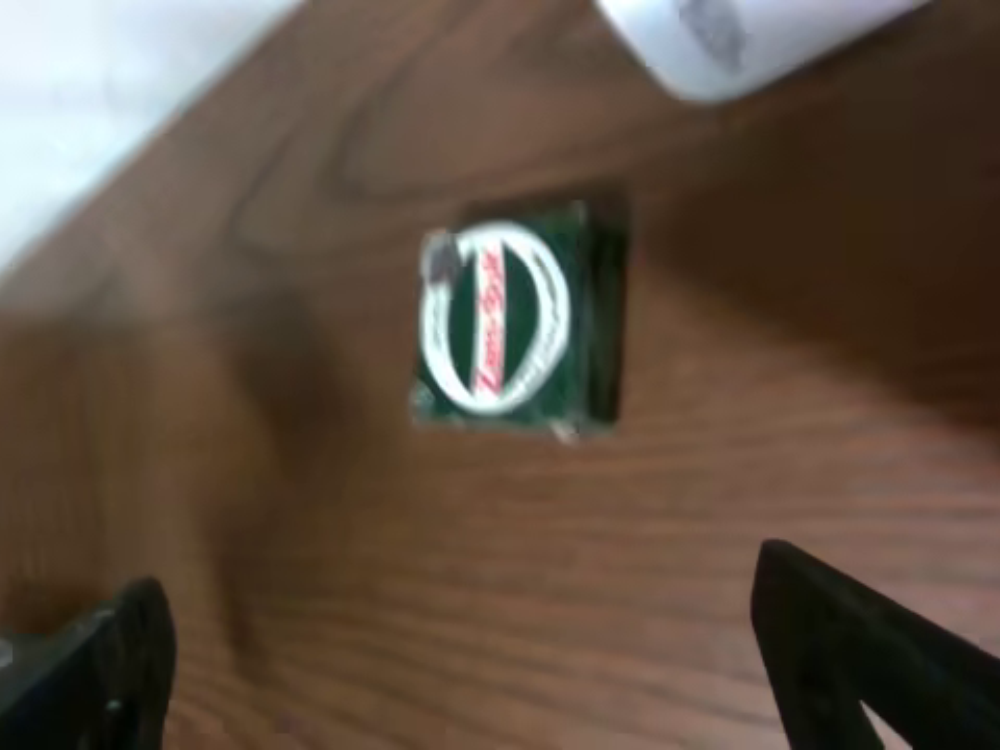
the green box near [521, 309] left/right of gripper = right
camera depth of the green box near [521, 309] (centimeters) = 19.7
